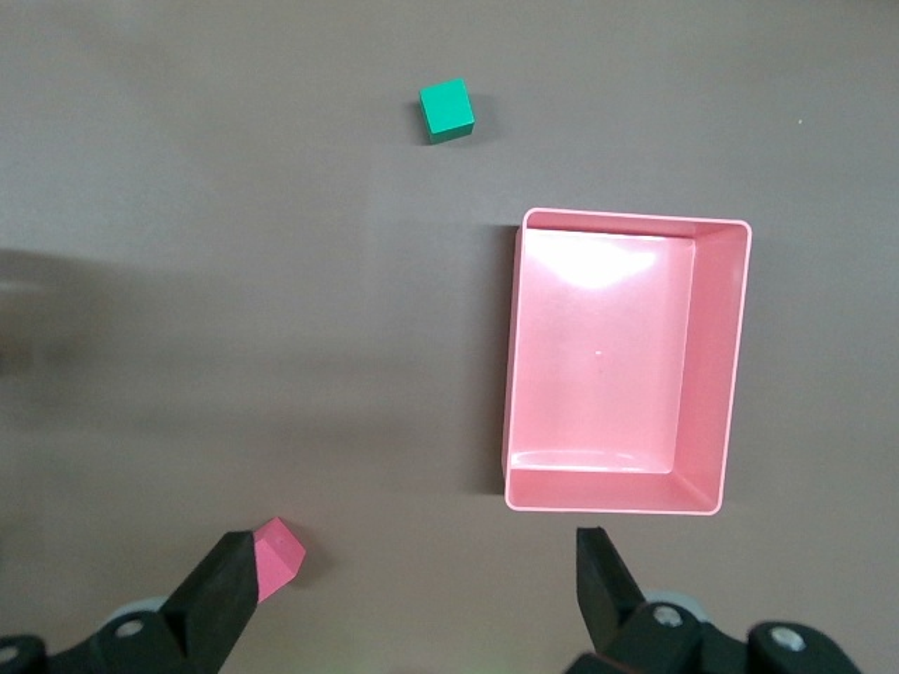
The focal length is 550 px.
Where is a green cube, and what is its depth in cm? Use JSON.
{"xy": [447, 113], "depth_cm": 58.3}
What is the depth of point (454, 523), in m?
0.691
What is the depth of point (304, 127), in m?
0.626
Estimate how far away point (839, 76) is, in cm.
64.0
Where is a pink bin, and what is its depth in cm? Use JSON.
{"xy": [628, 301], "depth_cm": 66.6}
